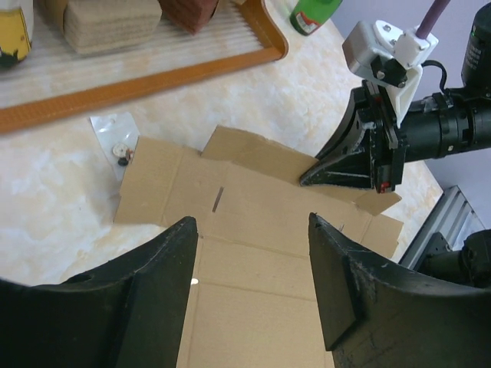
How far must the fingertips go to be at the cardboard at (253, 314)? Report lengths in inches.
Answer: Close to 9.0 in.
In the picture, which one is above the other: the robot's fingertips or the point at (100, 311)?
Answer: The robot's fingertips appear above the point at (100, 311) in the picture.
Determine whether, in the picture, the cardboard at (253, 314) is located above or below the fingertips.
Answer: The cardboard at (253, 314) appears below the fingertips in the picture.
